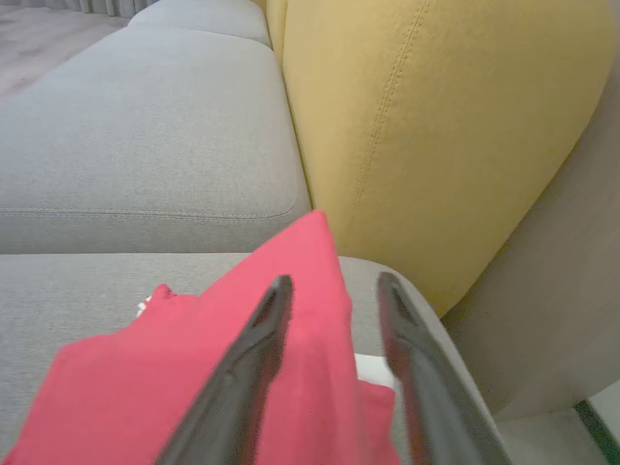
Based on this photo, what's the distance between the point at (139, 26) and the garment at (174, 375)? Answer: ~1290 millimeters
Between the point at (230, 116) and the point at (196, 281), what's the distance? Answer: It's about 421 millimeters.
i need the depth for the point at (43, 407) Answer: I'd estimate 187 millimeters.
